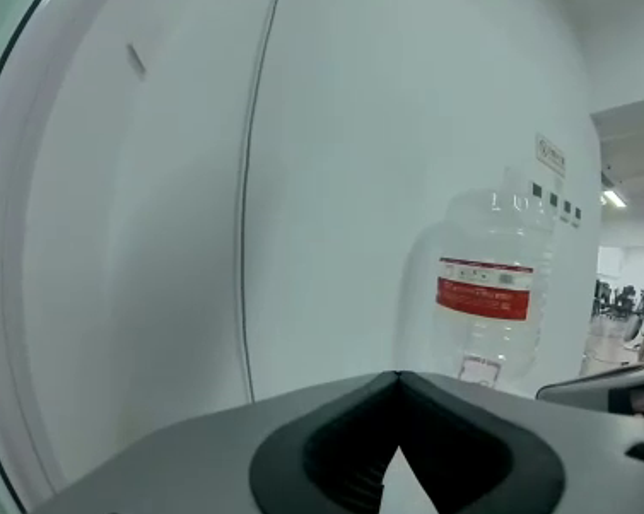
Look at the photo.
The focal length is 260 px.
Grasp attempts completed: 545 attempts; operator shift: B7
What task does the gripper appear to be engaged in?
Approaching a large clear bottle
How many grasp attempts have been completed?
A total of 545 attempts have been completed.
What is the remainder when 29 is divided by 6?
Five
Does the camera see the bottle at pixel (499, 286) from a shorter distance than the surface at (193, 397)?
Yes
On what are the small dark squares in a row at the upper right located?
On the white wall
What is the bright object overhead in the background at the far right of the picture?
A ceiling light
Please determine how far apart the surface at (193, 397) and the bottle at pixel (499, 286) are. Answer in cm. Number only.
61.0
